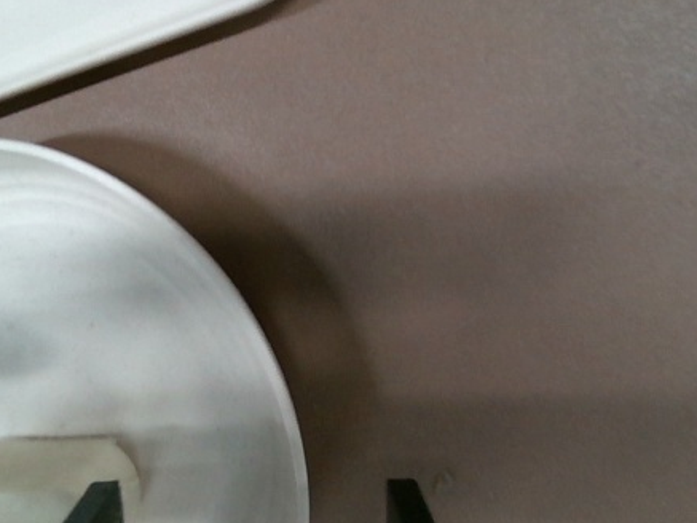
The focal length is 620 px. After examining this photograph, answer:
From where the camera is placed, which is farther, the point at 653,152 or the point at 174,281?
the point at 174,281

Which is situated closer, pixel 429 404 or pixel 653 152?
pixel 653 152

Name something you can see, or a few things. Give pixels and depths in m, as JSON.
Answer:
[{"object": "table", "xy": [578, 214], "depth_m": 0.158}]

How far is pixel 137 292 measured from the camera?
0.19m

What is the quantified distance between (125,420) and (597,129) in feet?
0.54

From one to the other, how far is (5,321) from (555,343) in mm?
179

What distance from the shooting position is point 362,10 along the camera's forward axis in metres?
0.16

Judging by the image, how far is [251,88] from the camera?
0.17 m

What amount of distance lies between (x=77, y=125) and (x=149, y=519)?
0.440ft

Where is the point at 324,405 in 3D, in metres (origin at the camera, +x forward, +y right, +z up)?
(0.184, -0.007, -0.043)

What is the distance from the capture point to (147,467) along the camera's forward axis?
201 millimetres

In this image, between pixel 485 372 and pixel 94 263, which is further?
pixel 94 263

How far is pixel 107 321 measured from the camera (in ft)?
0.64

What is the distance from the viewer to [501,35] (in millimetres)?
156

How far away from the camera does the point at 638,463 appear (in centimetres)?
16.4

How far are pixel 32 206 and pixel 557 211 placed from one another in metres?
0.16

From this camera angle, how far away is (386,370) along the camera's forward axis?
177 millimetres

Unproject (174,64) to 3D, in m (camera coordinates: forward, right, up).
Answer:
(0.179, -0.051, 0.058)
